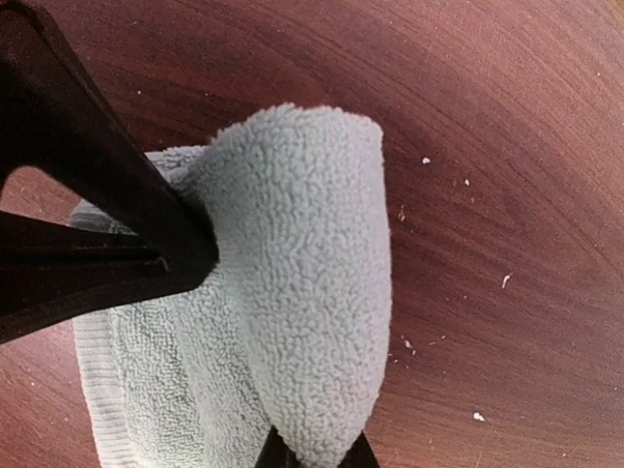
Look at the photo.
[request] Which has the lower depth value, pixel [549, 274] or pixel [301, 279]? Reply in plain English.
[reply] Pixel [301, 279].
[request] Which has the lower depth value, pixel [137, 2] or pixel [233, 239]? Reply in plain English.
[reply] Pixel [233, 239].
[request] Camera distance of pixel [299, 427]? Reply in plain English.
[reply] It's roughly 64 millimetres from the lens.
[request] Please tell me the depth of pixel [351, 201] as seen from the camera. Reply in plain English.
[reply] Its depth is about 73 millimetres.
